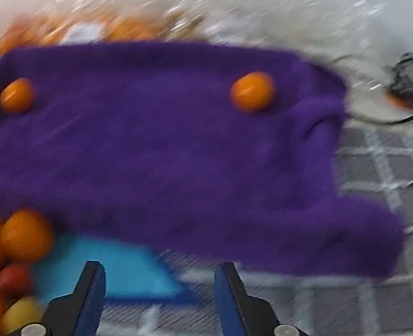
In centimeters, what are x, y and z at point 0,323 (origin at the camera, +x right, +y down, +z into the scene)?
(-10.7, 8.2, 13.1)

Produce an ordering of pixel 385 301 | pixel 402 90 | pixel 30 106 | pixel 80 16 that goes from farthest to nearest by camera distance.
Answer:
pixel 80 16 > pixel 402 90 > pixel 30 106 > pixel 385 301

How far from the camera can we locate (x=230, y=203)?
0.209 meters

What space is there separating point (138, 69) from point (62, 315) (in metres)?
0.280

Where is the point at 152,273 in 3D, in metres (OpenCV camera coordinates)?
(-0.030, 0.060, 0.178)

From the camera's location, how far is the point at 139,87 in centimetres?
30.2

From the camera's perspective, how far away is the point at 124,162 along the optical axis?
0.761ft

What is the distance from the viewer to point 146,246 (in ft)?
0.609

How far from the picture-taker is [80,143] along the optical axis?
0.246 metres

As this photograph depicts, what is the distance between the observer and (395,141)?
0.261 m

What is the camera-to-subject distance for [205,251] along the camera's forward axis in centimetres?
18.0

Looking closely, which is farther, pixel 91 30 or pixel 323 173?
pixel 91 30

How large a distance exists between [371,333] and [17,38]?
492 mm

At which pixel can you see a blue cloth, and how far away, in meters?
(122, 267), 0.179 meters

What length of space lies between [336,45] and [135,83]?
0.248 m

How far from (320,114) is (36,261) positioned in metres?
0.214

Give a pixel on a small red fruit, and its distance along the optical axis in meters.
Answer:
(14, 279), 0.151 meters

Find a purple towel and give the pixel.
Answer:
(154,167)

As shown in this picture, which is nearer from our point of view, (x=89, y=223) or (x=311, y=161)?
(x=89, y=223)

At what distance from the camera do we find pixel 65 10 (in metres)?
0.363
